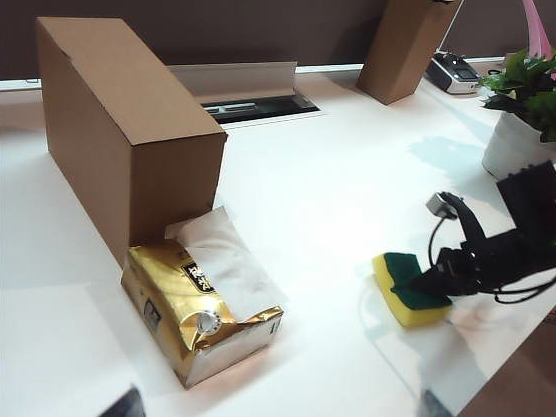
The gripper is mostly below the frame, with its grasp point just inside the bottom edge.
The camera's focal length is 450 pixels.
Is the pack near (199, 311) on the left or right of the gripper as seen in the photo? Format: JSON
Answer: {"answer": "left"}
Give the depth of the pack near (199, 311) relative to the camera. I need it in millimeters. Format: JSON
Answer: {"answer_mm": 407}
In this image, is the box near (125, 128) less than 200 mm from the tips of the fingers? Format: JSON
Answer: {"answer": false}
